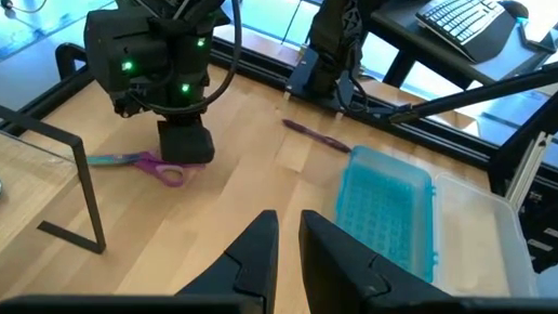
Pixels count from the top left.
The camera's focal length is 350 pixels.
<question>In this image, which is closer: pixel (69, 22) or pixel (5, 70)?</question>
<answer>pixel (5, 70)</answer>
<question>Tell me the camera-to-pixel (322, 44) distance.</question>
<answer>630 mm</answer>
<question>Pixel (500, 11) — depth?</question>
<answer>1130 mm</answer>
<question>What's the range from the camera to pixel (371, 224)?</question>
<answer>513 mm</answer>
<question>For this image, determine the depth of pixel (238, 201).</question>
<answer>482 mm</answer>
